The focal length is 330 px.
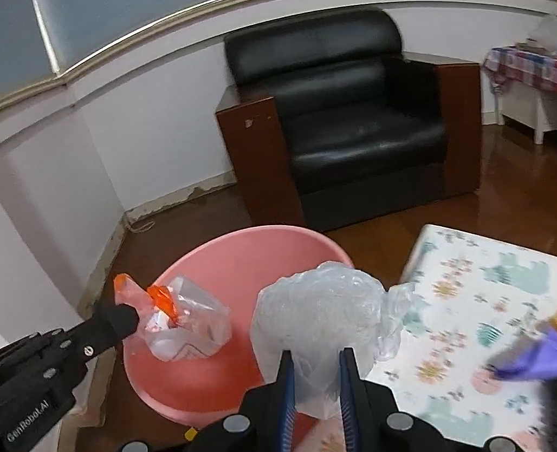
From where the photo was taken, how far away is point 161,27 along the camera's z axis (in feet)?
4.429

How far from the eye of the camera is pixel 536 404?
0.157 meters

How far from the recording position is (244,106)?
3.107 feet

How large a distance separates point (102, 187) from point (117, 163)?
15.4 cm

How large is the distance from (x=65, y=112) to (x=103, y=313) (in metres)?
1.742

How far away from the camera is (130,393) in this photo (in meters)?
0.864

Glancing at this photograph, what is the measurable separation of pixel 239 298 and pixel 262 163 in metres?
0.712

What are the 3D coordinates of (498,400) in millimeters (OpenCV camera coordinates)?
(154, 119, 174)

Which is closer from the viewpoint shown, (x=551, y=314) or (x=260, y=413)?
(x=260, y=413)

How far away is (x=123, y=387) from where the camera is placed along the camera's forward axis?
89.0 cm

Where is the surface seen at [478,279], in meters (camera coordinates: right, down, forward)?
(0.181, 0.044, 0.263)

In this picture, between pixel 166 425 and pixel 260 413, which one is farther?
pixel 166 425

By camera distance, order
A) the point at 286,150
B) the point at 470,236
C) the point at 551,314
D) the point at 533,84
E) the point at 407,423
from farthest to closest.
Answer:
1. the point at 533,84
2. the point at 286,150
3. the point at 470,236
4. the point at 551,314
5. the point at 407,423

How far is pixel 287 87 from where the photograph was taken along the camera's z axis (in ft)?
4.421

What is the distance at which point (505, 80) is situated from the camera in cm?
153.4

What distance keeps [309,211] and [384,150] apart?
332 millimetres

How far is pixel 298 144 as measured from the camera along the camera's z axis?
1.096 metres

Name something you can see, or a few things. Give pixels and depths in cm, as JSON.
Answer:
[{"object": "crumpled white bag", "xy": [321, 310], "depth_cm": 11.2}, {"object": "table", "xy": [456, 288], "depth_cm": 26.4}]
